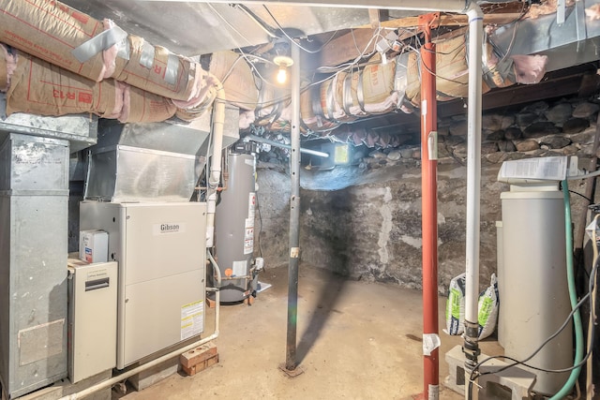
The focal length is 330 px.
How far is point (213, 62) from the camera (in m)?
1.936
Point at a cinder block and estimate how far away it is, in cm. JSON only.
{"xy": [155, 374], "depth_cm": 174.1}
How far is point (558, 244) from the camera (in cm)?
163.4
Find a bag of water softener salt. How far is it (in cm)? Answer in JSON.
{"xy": [487, 309], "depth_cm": 213.7}
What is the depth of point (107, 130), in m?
1.787
